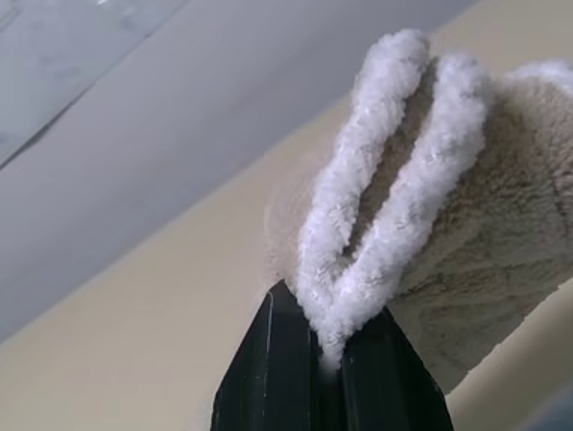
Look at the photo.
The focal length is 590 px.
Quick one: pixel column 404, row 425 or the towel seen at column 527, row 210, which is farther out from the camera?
towel seen at column 527, row 210

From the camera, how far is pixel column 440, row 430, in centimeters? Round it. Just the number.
8

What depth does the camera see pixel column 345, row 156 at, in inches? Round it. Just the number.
4

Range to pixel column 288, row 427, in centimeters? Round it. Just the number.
8

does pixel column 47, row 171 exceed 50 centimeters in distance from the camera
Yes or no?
Yes

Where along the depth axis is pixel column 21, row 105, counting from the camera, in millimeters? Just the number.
1156

